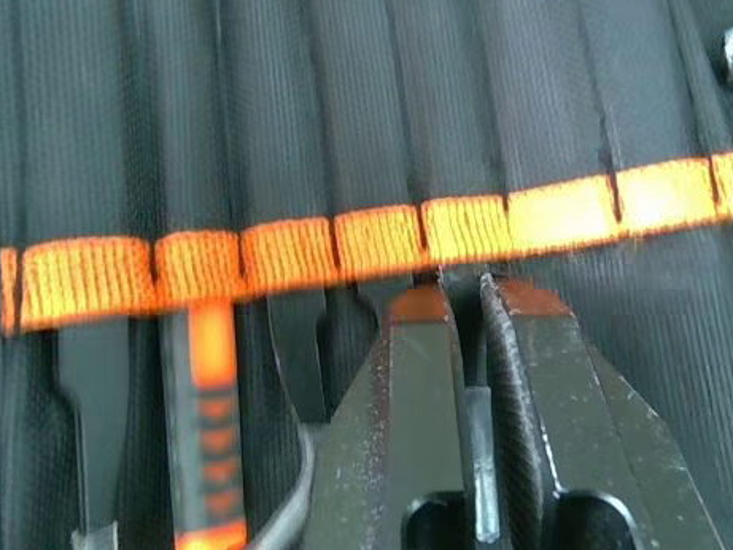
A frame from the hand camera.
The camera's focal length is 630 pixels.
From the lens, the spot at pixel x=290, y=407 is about ten centimetres away.
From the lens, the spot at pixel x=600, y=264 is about ten centimetres away.
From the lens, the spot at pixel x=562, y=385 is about seven centimetres away.
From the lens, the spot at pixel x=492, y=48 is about eleven centimetres away.
